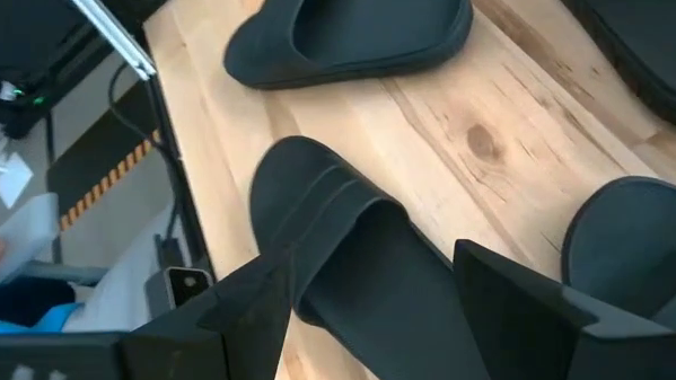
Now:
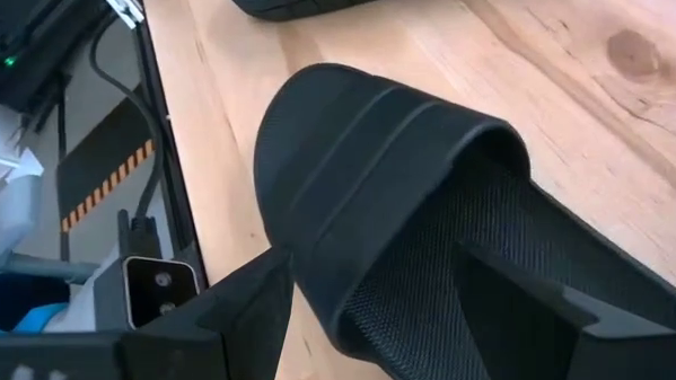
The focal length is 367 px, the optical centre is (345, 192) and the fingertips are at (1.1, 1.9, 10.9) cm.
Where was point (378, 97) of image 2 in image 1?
[325, 172]
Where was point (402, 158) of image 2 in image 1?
[336, 213]
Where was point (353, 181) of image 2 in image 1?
[310, 224]
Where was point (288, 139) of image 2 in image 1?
[272, 193]
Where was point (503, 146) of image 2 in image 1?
[390, 207]
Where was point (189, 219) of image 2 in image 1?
[201, 238]
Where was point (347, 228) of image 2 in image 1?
[304, 251]
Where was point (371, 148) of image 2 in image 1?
[320, 205]
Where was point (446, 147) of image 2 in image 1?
[357, 209]
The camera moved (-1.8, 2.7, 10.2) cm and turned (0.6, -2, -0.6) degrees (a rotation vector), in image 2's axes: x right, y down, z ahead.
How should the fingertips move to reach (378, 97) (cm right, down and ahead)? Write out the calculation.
Match in image 1: (325, 172)
Lens distortion: small
Without the rotation = (325, 172) rotated by (-0.6, 2, 0.6) degrees = (338, 176)
Disparity in y = 176 - 97 = 79 px
Pixels from centre = 176 - 192 = -16 px
Depth = (focal length * move down - pixels from centre * move ahead) / disparity = (367 * 2.7 - (-16) * 10.2) / 79 = (990.9 - (-163.2)) / 79 = 1154.1 / 79 = 14.6 cm
Right of the camera = (x - centre x) * depth / focal length = (378 - 345) * 14.6 / 367 = 1.3 cm
Down from the camera = (y - centre y) * depth / focal length = (97 - 192) * 14.6 / 367 = -3.8 cm
From the fingertips = (right, down, depth) - fingertips = (1.3, -3.8, 14.6) - (1.1, 1.9, 10.9) = (0.2, -5.7, 3.7) cm
Would closing now pinch that exact spot? no
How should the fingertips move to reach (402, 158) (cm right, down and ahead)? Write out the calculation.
Match in image 1: (336, 213)
Lens distortion: small
Without the rotation = (336, 213) rotated by (-0.6, 2, 0.6) degrees = (349, 217)
Disparity in y = 217 - 158 = 59 px
Pixels from centre = 217 - 192 = 25 px
Depth = (focal length * move down - pixels from centre * move ahead) / disparity = (367 * 2.7 - 25 * 10.2) / 59 = (990.9 - 255) / 59 = 735.9 / 59 = 12.5 cm
Right of the camera = (x - centre x) * depth / focal length = (402 - 345) * 12.5 / 367 = 1.9 cm
Down from the camera = (y - centre y) * depth / focal length = (158 - 192) * 12.5 / 367 = -1.2 cm
From the fingertips = (right, down, depth) - fingertips = (1.9, -1.2, 12.5) - (1.1, 1.9, 10.9) = (0.8, -3.1, 1.6) cm
Would closing now pinch that exact spot? no
